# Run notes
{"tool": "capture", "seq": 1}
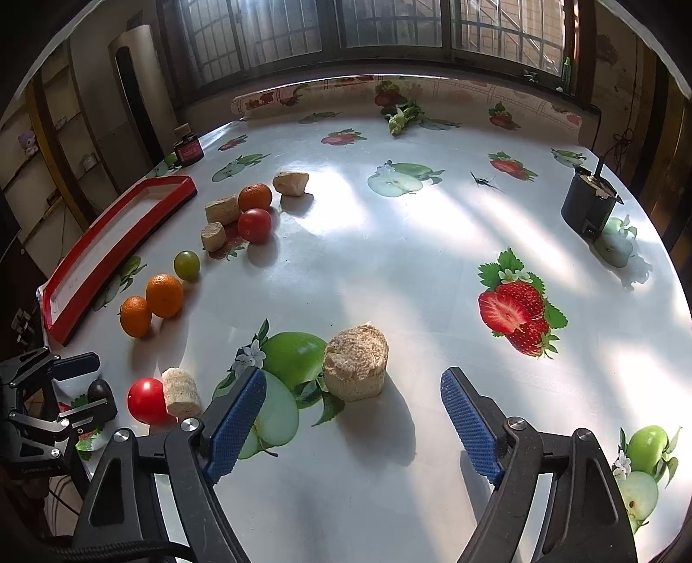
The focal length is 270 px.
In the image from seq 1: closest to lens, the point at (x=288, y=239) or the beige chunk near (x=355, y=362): the beige chunk near (x=355, y=362)
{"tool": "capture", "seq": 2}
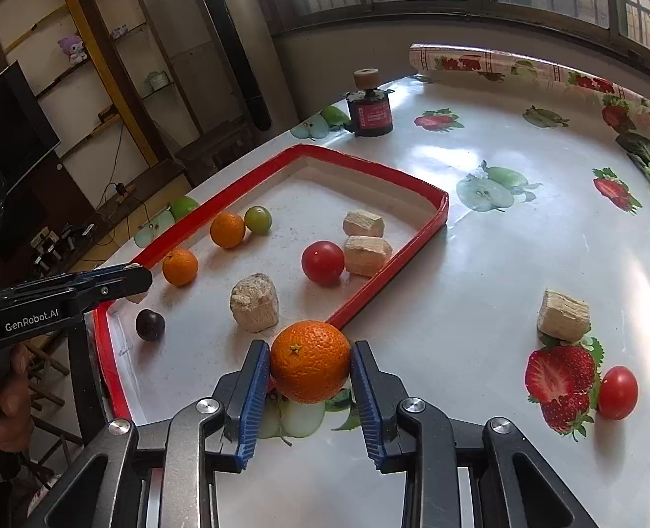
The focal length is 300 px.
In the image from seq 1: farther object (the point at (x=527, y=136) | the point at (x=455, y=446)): the point at (x=527, y=136)
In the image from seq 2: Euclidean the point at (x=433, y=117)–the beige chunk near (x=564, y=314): 35.7 cm
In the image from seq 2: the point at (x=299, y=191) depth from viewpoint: 32.4 cm
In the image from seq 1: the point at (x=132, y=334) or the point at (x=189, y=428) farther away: the point at (x=132, y=334)
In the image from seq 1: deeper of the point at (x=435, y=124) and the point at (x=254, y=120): the point at (x=254, y=120)
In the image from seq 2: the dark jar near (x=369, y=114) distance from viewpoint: 36.3 cm
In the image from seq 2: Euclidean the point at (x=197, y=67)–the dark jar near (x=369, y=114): 184.5 cm
